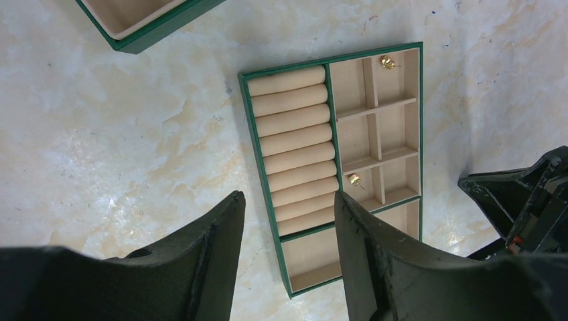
<question>Quick one: the flat divided tray near (x=412, y=48) or the spot at (x=349, y=176), which is farther out from the camera?</question>
<answer>The spot at (x=349, y=176)</answer>
<question>i need the depth for the spot at (x=362, y=24)
(in cm)</question>
<answer>24.5 cm</answer>
<question>Judging from the image, how far is the spot at (x=349, y=176) from the flat divided tray near (x=412, y=48) in cm?</question>
<answer>12.5 cm</answer>
<question>how far apart the spot at (x=341, y=206) and the spot at (x=163, y=65)
(in cm)</question>
<answer>17.1 cm</answer>
<question>What distance separates the spot at (x=433, y=19) from the camera in cm?</question>
<answer>26.1 cm</answer>
